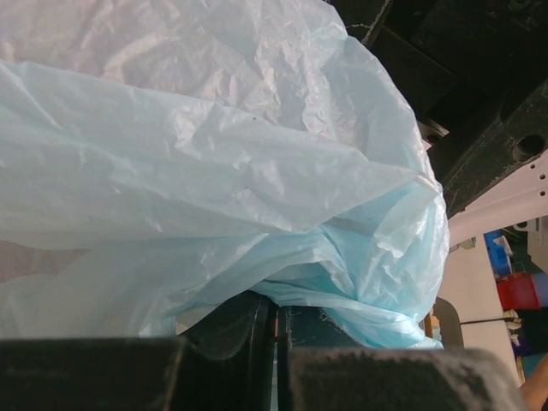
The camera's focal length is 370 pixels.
> Work out how far the surface at column 106, row 348 is from the camera's viewpoint.
(A) 1.4 inches
(B) 2.4 inches
A
> Is distance camera to the surface at column 66, row 94 smaller than 2.2 inches?
(A) Yes
(B) No
B
> Is the surface at column 391, row 44 nearer to the camera than the surface at column 191, row 185, or the other way round?
(A) the surface at column 391, row 44
(B) the surface at column 191, row 185
B
> Quick one: depth of the surface at column 385, row 268?
(A) 11.2 inches
(B) 6.4 inches
(C) 3.7 inches
(D) 2.1 inches
C
> Calculate the distance from the surface at column 106, row 348 to the surface at column 179, row 269.
(A) 0.9 inches
(B) 3.4 inches
(C) 2.2 inches
(D) 1.4 inches
C
